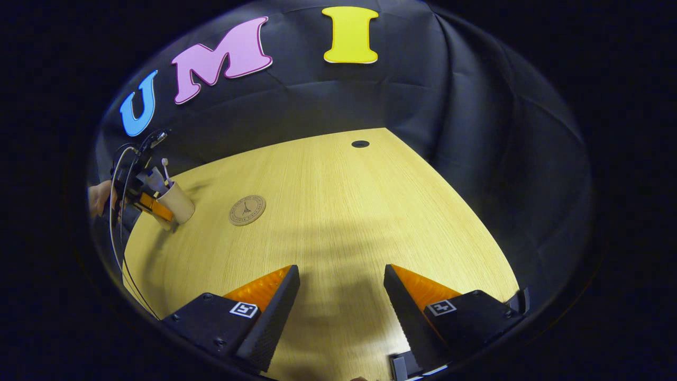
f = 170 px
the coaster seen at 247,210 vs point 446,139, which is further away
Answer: Point 446,139 is further away.
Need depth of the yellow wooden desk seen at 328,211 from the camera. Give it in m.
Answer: About 0.300m from the camera.
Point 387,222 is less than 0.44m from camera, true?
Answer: Yep
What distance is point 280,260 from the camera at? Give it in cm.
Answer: Looks like 23.0cm.
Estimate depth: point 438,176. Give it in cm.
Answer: I'd say 33.7cm.
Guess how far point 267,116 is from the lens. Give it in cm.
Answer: About 47.5cm.
